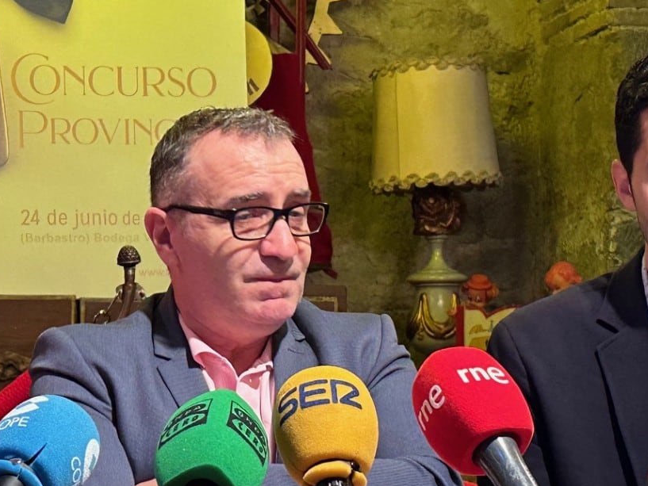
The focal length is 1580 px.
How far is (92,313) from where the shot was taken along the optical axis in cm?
584

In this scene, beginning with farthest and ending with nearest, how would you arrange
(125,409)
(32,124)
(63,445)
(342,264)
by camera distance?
(342,264)
(32,124)
(125,409)
(63,445)

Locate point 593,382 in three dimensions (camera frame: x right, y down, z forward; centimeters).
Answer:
(38, 20, 222)

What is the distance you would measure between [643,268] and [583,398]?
0.83 ft

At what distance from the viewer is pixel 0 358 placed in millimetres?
5693

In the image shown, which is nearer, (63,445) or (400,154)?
(63,445)

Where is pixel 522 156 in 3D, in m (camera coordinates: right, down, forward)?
(0.92, -0.40, 7.36)

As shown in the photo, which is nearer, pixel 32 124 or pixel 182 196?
pixel 182 196

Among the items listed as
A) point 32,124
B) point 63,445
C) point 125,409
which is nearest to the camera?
point 63,445

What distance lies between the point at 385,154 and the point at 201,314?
4.57 metres

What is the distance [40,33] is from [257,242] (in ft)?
13.4

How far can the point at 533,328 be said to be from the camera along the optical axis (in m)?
2.29

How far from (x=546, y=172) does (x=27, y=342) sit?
104 inches

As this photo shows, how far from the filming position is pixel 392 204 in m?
7.19

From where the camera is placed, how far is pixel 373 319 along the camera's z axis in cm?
240

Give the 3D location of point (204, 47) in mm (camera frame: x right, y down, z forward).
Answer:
(-470, -767, 6219)

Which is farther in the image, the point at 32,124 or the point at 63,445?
the point at 32,124

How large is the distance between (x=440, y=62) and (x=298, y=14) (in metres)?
0.64

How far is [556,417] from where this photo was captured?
2190 millimetres

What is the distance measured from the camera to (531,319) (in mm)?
2310

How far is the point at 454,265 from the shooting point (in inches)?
283

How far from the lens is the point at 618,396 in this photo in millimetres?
2199

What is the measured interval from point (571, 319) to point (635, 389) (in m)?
0.15
